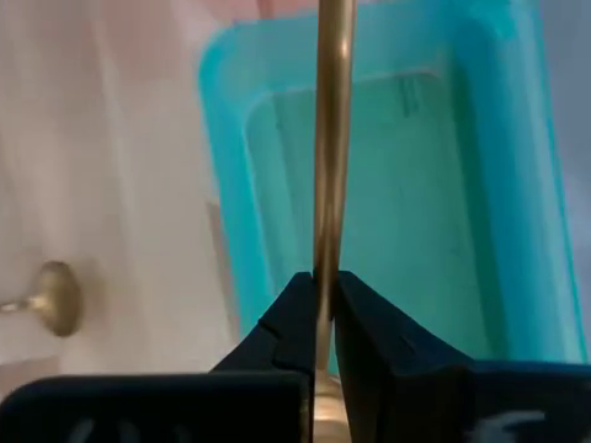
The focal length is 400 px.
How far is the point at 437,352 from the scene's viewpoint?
2.51 inches

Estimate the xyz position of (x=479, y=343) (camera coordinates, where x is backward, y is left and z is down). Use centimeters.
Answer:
(-21.2, -9.7, 6.5)

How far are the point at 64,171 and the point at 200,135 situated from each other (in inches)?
3.00

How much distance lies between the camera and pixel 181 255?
21.4 centimetres

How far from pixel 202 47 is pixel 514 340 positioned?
8.53 inches

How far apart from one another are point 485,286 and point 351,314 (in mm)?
155

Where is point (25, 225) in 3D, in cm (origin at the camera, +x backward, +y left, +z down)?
(-21.3, 14.7, 0.2)

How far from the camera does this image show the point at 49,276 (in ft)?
0.670

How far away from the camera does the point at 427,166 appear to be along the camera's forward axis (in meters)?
0.212

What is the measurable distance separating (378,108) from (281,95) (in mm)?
52

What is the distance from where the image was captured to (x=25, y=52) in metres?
0.209

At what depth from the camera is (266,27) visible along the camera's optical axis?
0.210 m

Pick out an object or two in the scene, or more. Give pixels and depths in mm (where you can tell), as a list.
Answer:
- teal plastic bin (525, 185): 172 mm
- wooden table (46, 135): 211 mm
- thin gold metal spoon handle (330, 147)

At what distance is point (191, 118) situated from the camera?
21.2 cm

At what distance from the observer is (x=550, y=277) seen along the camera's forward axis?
160 mm
